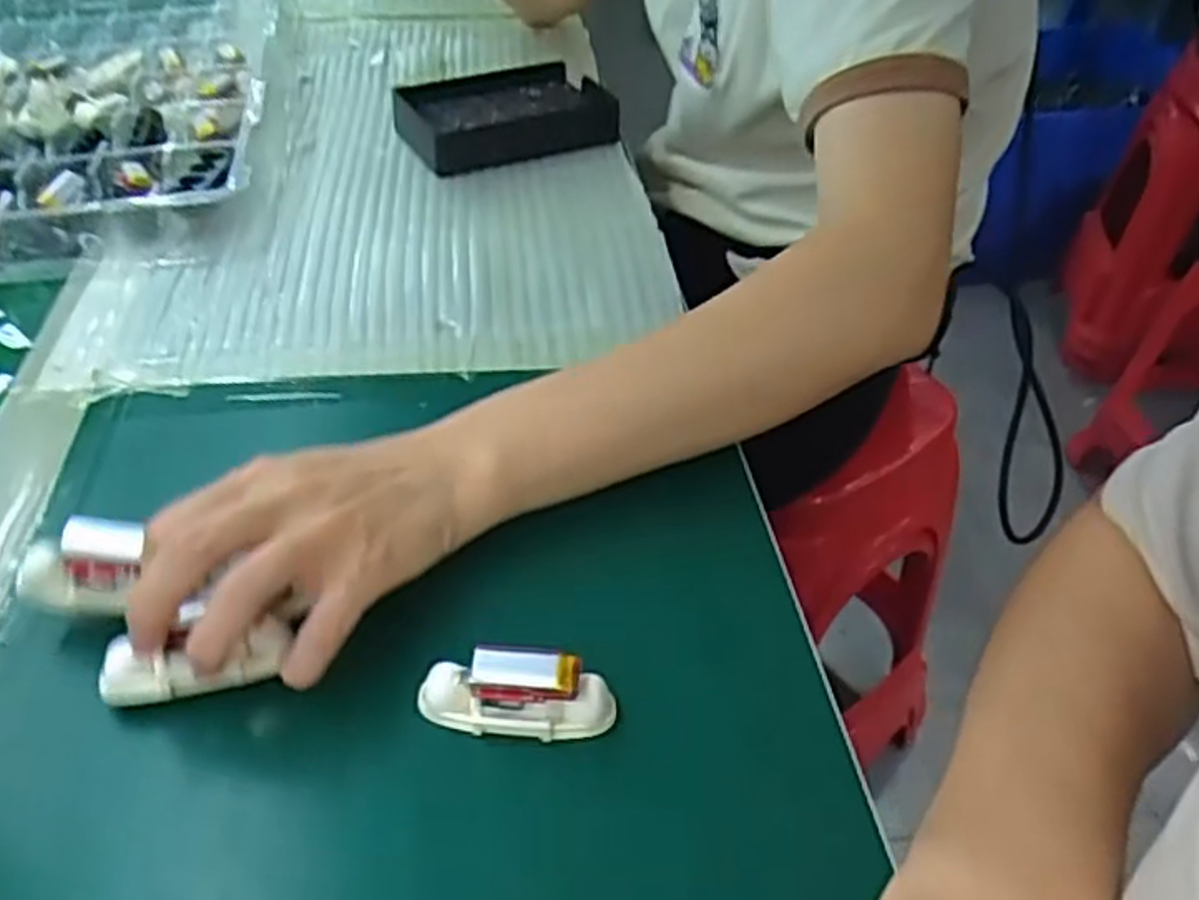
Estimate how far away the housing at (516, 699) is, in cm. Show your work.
Endpoints: (419, 687), (617, 703)
Actual size ≈ 6.6 cm
Size in the image = √((617 − 419)² + (703 − 687)²) = 199 px
Focal length ≈ 990 px
Distance from the camera = focal length × actual size ÷ size in the image = 990 × 6.6 ÷ 199 = 32.8 cm
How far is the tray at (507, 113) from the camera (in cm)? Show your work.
Endpoints: (399, 135), (617, 100)
Actual size ≈ 15.1 cm
Size in the image = √((617 − 399)² + (135 − 100)²) = 221 px
Distance from the camera = focal length × actual size ÷ size in the image = 990 × 15.1 ÷ 221 = 67.6 cm
